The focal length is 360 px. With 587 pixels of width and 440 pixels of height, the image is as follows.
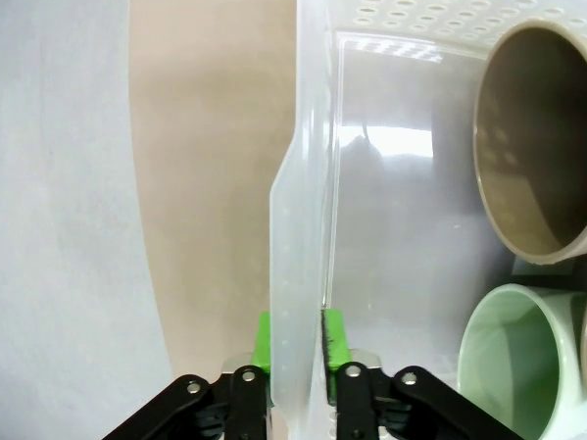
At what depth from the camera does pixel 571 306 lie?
4.56 inches

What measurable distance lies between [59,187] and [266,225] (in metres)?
1.02

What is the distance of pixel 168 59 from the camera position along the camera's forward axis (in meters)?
0.15

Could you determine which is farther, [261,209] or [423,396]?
[261,209]

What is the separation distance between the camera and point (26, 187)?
0.92 metres

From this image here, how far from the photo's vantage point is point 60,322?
3.535 ft

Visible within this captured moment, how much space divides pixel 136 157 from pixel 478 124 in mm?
166

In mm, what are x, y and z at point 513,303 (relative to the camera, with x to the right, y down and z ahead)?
(116, 43, 160)

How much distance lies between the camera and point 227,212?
0.560 ft

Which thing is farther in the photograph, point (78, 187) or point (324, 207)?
point (78, 187)

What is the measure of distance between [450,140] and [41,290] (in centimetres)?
135.5

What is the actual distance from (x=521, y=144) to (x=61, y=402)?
6.158 ft

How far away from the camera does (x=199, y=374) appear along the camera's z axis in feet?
0.67

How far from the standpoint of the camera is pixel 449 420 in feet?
0.26

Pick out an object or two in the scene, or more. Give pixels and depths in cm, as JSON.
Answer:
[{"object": "brown cup", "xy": [539, 133], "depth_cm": 14.1}]

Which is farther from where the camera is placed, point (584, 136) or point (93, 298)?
point (93, 298)

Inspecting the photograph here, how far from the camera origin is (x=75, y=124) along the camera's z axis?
851mm

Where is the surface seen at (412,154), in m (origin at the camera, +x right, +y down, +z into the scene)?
(0.057, -0.032, 0.163)
